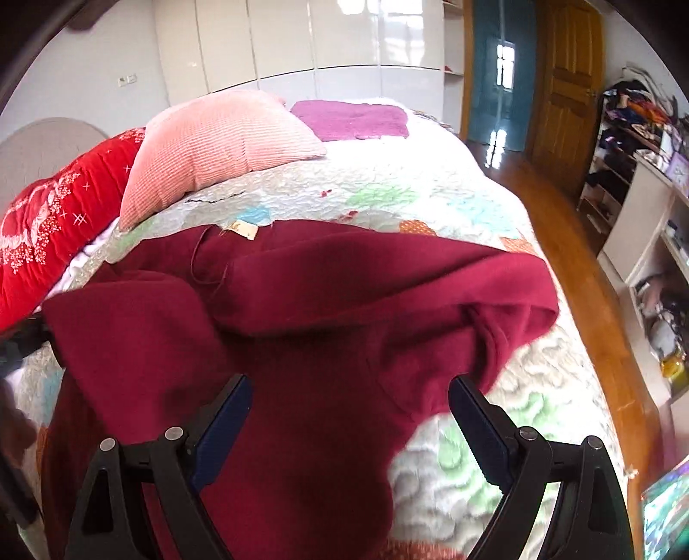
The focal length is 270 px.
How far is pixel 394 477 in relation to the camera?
0.130 metres

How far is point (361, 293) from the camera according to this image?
0.186 metres

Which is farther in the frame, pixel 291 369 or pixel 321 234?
pixel 321 234

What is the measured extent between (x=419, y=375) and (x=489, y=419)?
80 millimetres

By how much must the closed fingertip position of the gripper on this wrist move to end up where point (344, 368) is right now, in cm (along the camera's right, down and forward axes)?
(0.0, 0.6, 3.4)

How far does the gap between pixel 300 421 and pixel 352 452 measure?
0.035 meters

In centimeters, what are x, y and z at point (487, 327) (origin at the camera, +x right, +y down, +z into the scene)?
(10.0, 1.9, 16.4)

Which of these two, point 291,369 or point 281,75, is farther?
point 281,75

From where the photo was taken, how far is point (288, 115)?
1.260ft

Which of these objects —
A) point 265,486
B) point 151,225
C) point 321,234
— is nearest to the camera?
point 265,486

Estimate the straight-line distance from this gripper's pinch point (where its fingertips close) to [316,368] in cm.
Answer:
4.1

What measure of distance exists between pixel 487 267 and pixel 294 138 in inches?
15.46

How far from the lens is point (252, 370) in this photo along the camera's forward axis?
16.9 cm

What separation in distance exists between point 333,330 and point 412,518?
0.133 meters

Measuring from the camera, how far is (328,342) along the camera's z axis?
6.95 inches

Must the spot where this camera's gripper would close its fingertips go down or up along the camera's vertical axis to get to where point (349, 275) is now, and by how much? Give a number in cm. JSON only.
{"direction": "up", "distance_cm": 5.4}

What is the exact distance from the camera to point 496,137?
7.055ft

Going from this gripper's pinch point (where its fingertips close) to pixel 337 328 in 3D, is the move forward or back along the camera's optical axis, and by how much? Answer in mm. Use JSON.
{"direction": "forward", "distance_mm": 51}

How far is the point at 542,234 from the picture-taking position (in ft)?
3.895

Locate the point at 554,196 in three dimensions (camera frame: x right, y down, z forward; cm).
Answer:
(164.7, -80.0, 146.1)

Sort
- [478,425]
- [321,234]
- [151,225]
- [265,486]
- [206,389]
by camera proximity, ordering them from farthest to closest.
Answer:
[151,225]
[321,234]
[206,389]
[265,486]
[478,425]

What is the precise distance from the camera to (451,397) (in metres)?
0.106

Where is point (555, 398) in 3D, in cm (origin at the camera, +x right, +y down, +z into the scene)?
(15.9, 7.3, 14.0)

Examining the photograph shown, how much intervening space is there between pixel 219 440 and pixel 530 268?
0.706ft

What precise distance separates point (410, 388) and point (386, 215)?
0.206 m

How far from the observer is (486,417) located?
0.249 feet

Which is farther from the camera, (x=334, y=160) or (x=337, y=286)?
(x=334, y=160)
